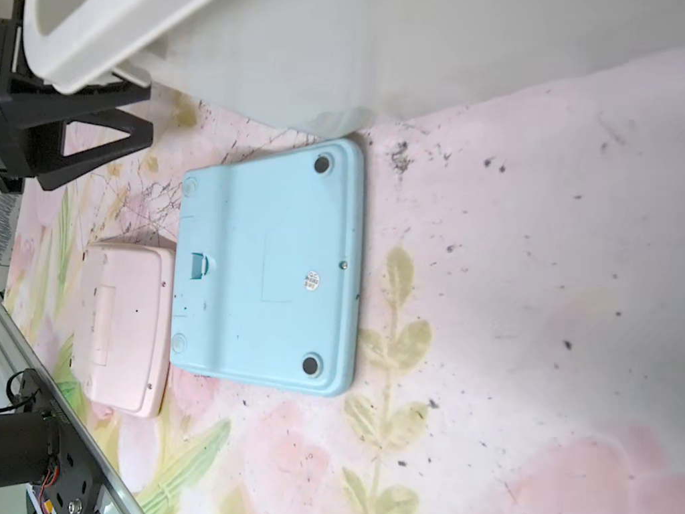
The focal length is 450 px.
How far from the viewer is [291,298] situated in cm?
22.8

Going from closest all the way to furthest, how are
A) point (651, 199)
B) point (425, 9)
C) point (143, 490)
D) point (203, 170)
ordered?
point (425, 9), point (651, 199), point (203, 170), point (143, 490)

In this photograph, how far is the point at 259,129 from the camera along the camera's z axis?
0.285m

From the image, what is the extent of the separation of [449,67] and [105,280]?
0.258 metres

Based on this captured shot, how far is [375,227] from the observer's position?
0.229 metres

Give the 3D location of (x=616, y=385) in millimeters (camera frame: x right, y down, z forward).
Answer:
(87, 41, 170)

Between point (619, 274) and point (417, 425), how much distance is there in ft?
0.290

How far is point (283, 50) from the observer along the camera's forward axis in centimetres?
14.2

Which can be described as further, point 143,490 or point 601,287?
point 143,490

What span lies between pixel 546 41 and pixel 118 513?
38.0 cm

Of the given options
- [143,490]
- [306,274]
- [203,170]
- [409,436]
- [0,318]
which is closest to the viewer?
[409,436]

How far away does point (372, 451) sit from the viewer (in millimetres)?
211

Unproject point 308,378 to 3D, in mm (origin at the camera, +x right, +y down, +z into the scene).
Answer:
(-17, 55, 217)

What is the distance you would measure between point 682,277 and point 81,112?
270mm

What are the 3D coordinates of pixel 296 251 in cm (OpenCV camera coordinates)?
(-2.5, -0.2, 23.2)

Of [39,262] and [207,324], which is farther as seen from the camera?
[39,262]

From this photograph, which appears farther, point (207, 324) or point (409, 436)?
point (207, 324)

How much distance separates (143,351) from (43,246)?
28.3cm

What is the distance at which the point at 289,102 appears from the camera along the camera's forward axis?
7.30 inches

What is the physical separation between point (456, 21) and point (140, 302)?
0.835 feet

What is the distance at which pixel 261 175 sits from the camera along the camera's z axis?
9.74 inches

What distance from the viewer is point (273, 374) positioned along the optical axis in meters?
0.225

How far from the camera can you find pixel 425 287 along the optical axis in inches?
8.28
